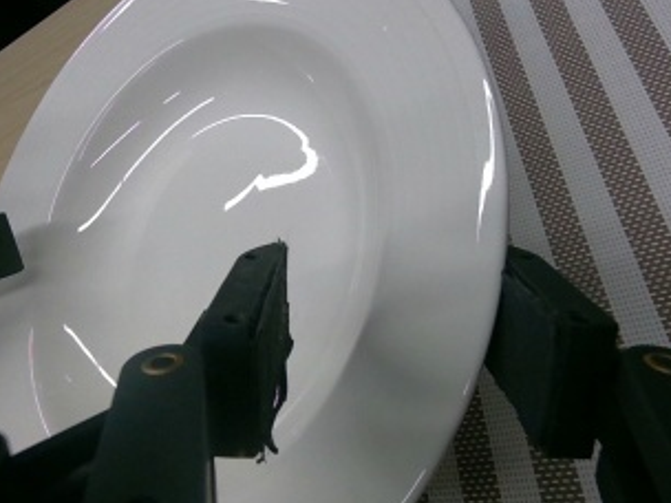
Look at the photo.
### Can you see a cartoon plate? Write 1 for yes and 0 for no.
0

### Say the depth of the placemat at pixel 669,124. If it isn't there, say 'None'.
0.157 m.

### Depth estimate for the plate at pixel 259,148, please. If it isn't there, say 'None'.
0.172 m.

